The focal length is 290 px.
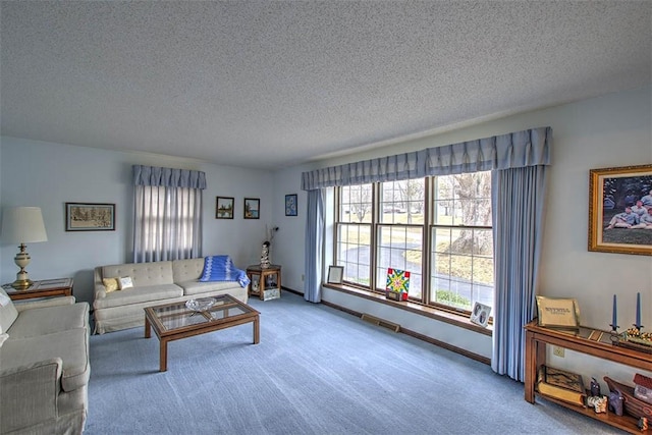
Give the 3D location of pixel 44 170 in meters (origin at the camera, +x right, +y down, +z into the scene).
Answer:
(-3.68, -0.61, 3.78)

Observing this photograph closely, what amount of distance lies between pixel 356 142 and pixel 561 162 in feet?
6.68

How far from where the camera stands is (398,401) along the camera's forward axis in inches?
86.7

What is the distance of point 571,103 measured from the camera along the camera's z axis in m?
2.32

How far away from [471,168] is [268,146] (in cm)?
244

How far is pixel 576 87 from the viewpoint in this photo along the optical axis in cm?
204

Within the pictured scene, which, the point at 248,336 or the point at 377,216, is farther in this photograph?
the point at 377,216

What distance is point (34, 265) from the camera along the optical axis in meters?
3.73

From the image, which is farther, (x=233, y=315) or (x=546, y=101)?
(x=233, y=315)

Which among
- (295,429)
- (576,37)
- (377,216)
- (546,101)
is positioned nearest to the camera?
(576,37)

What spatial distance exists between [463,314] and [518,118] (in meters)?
2.03

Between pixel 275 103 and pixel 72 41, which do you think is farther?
pixel 275 103

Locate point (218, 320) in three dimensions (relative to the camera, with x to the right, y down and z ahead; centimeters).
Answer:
(-110, 106, 297)

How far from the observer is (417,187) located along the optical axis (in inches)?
143

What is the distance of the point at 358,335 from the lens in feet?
11.2

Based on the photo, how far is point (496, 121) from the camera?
8.99ft

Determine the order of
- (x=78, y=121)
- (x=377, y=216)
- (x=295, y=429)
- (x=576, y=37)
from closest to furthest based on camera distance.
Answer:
(x=576, y=37), (x=295, y=429), (x=78, y=121), (x=377, y=216)

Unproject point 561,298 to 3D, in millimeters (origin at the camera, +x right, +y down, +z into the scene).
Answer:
(1867, 645, 2287)

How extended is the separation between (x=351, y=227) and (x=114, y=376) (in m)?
3.25

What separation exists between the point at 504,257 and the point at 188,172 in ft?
14.8

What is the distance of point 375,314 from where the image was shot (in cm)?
387

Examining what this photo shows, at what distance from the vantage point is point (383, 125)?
293cm

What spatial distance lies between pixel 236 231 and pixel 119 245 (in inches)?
71.4
